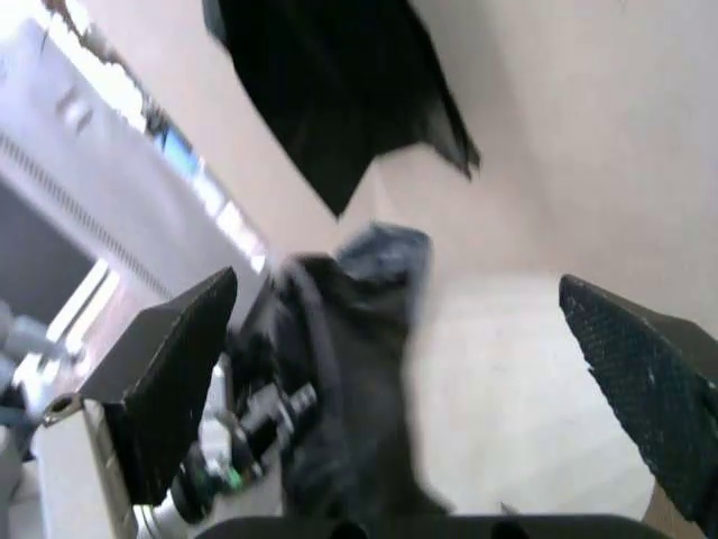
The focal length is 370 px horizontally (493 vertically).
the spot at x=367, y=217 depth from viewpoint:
646 millimeters
